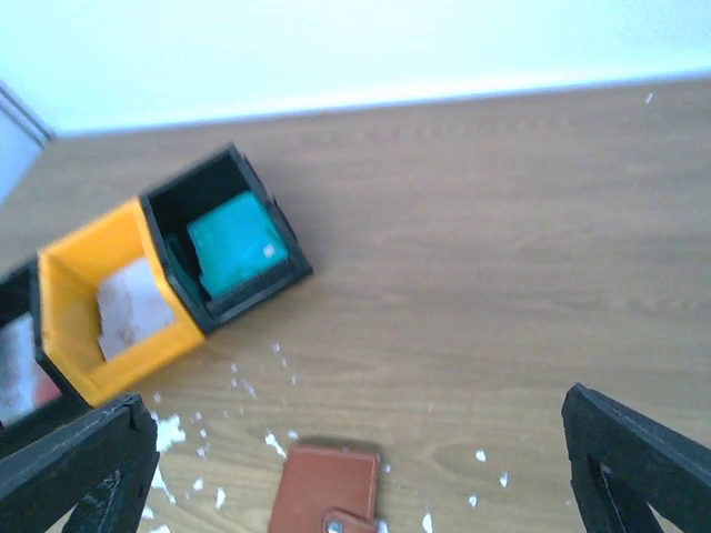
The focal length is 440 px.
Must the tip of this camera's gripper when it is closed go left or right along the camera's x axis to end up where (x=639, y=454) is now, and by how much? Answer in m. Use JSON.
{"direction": "right", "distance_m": 0.045}

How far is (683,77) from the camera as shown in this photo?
483mm

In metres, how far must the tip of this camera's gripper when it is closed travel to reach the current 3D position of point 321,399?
0.297

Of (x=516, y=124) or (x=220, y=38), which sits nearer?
(x=516, y=124)

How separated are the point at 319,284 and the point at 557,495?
27.2cm

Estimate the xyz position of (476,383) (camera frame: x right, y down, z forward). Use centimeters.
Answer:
(9.7, 9.4, 35.5)

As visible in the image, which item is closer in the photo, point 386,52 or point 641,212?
point 641,212

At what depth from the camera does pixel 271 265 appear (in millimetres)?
417

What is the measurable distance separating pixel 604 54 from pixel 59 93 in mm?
805

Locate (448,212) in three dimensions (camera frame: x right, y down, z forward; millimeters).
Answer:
(96, -59, 459)

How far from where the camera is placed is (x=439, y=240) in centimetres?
44.2

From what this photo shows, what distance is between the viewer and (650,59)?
498 mm

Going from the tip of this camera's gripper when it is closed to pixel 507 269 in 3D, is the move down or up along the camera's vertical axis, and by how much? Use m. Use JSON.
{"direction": "up", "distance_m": 0.032}

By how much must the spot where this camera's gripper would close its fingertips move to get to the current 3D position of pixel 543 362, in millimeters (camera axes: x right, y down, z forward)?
(151, 43, 255)

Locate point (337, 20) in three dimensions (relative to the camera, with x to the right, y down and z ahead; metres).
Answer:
(-0.024, -0.302, 0.525)

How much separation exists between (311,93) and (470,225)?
0.326 m

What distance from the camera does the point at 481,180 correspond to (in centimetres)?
47.2

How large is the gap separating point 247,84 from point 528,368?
531 mm

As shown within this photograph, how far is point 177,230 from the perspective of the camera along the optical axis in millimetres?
501

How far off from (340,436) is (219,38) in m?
0.520

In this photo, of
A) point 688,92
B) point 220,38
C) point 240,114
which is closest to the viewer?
point 688,92

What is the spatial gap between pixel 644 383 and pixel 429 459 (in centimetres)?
17.2

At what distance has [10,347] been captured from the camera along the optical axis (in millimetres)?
479

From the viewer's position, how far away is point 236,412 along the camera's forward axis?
1.287 feet

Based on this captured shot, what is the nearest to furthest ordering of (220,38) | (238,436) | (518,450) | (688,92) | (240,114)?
(518,450) → (238,436) → (688,92) → (220,38) → (240,114)

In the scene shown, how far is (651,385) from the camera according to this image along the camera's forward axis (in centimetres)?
32.2

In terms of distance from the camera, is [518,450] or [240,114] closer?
[518,450]
